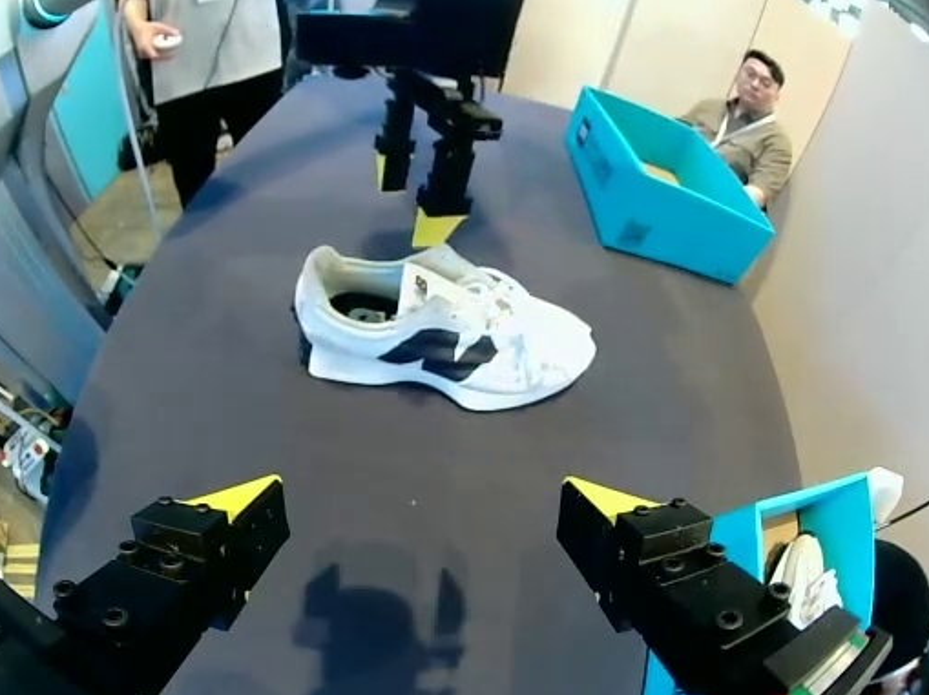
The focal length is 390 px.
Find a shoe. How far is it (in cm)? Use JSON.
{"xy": [446, 331], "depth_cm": 30.8}
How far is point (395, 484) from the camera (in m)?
0.320
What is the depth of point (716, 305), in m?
0.493
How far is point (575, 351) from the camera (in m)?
0.352
